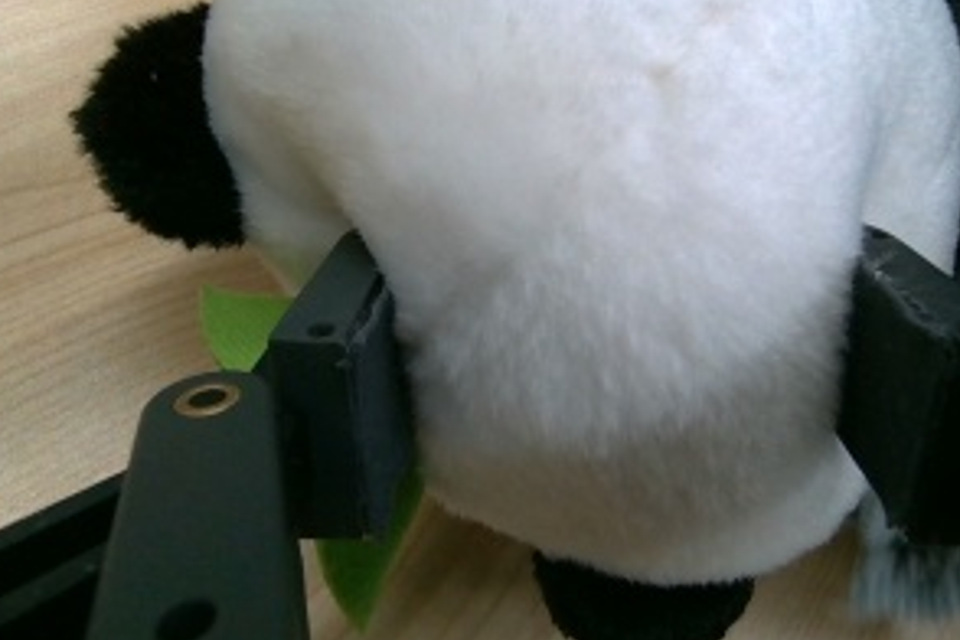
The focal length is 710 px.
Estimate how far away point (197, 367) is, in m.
0.139
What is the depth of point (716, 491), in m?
0.082
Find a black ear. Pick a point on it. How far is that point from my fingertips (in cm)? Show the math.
Where the fingertips would meet: at (603, 298), depth ≈ 11.2 cm
Black ear: at (151, 148), depth ≈ 12.0 cm
Forward = object depth - fingertip depth = 12.0 - 11.2 = 0.8 cm
Right of the fingertips ≈ -7.6 cm
Down from the fingertips ≈ -2.5 cm
Straight-line distance = √(forward² + right² + down²) = √(0.8² + (-7.6)² + (-2.5)²) = 8.0 cm
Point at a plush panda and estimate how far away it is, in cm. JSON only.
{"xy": [599, 80], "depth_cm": 7.4}
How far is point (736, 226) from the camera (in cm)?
7.5
